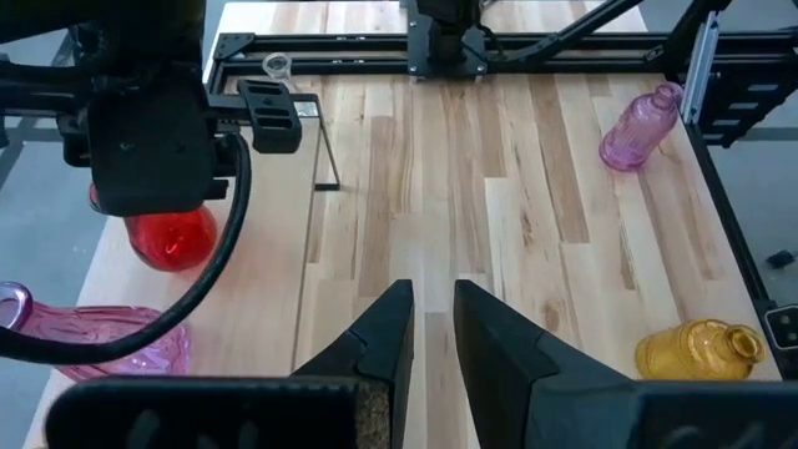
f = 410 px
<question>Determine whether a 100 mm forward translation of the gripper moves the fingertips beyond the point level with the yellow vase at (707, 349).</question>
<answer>nope</answer>
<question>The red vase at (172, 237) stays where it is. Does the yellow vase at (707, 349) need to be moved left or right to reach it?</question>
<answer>left</answer>
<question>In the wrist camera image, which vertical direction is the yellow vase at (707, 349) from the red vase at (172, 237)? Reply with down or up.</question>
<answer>down</answer>
